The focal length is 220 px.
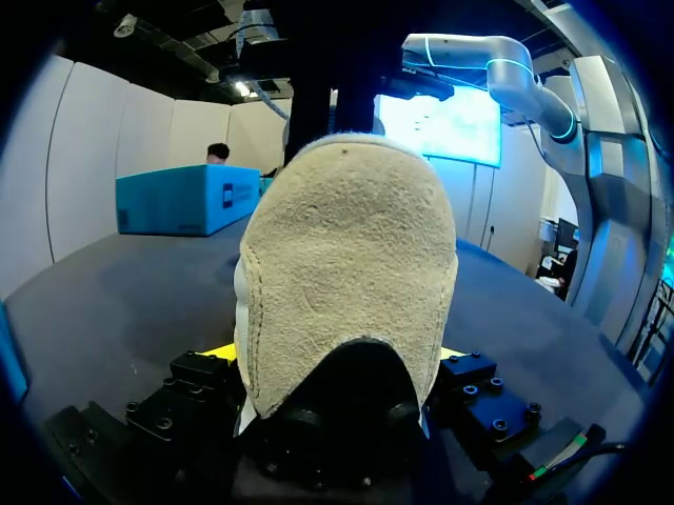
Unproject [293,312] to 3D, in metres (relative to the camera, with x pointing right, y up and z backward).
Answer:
(-0.011, -0.014, -0.056)

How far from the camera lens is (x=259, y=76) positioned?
8.8 centimetres

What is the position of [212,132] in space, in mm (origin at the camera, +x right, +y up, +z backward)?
(-1482, 1521, -2078)

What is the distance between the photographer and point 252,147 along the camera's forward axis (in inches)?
90.34

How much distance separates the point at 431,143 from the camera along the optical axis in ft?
4.790

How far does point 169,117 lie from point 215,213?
2370 mm

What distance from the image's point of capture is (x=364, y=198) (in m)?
0.055

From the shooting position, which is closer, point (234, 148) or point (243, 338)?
point (243, 338)

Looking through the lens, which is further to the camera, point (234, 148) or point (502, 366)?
point (234, 148)

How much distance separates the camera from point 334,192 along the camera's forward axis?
0.055 meters

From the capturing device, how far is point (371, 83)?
0.291 ft

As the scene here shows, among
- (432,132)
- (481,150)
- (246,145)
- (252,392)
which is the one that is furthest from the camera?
(246,145)

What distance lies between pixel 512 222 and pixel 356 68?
9.062ft

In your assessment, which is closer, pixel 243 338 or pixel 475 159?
pixel 243 338

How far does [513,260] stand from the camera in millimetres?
2060

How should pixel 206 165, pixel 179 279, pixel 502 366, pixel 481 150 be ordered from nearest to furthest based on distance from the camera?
pixel 502 366, pixel 179 279, pixel 206 165, pixel 481 150

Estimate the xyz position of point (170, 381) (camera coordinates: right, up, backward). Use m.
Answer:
(-0.059, -0.045, -0.054)

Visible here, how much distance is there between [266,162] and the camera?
2.326 m

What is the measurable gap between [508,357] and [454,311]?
0.081m

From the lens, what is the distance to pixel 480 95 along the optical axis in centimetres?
106.4

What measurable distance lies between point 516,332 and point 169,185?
1.936 feet

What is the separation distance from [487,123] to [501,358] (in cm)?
175.8

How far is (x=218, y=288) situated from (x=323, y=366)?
197 mm
